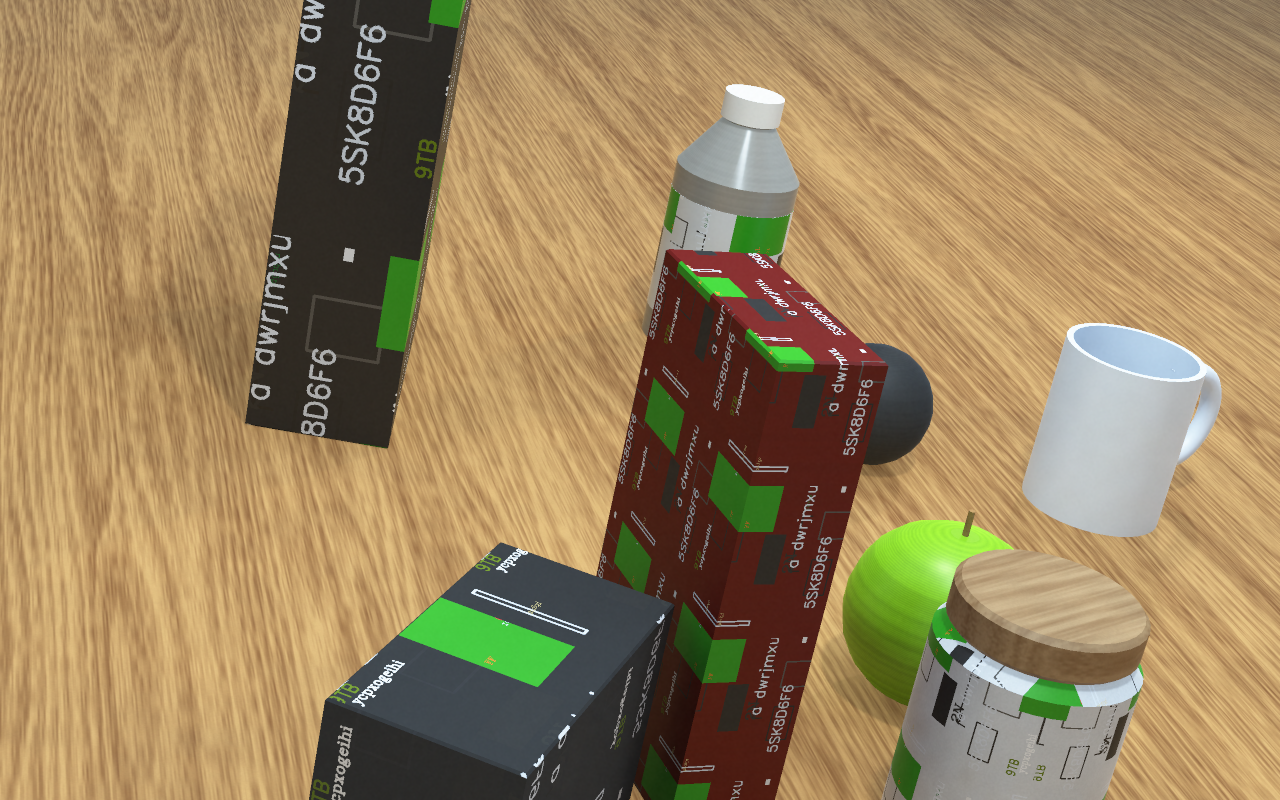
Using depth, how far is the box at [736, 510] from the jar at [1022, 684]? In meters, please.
about 0.107 meters
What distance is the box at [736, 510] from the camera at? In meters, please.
about 0.669 meters
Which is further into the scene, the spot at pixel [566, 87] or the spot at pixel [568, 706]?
the spot at pixel [566, 87]
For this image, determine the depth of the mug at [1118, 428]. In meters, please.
about 0.981 meters
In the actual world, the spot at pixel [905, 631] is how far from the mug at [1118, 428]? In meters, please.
about 0.241 meters
